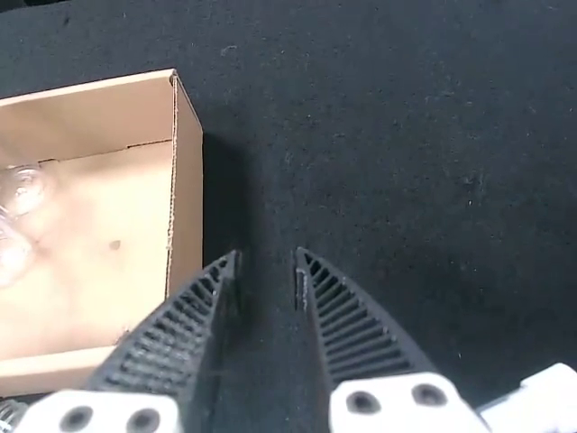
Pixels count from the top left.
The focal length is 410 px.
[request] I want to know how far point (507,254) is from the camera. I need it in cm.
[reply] 23.2 cm
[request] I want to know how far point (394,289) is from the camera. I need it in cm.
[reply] 23.3 cm
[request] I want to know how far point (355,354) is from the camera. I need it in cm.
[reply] 9.3 cm
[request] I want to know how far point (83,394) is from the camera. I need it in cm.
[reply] 7.8 cm
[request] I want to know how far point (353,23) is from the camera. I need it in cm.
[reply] 34.8 cm
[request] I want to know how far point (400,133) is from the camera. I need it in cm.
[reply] 28.5 cm
